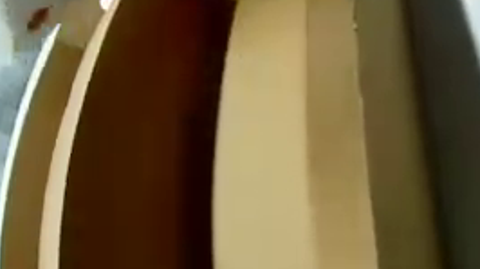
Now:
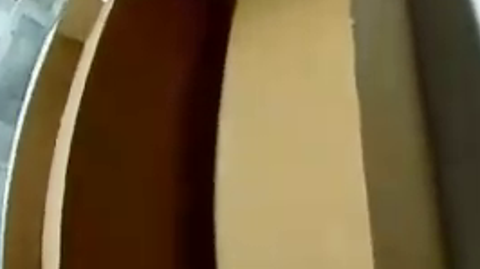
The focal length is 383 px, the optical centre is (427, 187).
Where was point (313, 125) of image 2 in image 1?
[310, 133]
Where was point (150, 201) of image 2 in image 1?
[149, 206]
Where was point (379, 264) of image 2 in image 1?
[381, 257]
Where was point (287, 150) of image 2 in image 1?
[285, 157]
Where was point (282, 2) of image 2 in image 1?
[280, 13]
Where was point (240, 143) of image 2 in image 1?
[239, 151]
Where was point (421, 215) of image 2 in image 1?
[418, 217]
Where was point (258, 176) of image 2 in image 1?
[257, 182]
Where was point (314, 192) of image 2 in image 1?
[312, 198]
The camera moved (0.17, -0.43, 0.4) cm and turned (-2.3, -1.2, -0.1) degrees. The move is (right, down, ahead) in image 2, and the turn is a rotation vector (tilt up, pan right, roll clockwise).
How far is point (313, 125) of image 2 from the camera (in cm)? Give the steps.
In image 1: (310, 133)
Lens distortion: too large to triangulate
Depth ≈ 18.7 cm
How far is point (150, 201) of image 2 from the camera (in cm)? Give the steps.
In image 1: (149, 206)
Lens distortion: too large to triangulate
Depth ≈ 16.7 cm
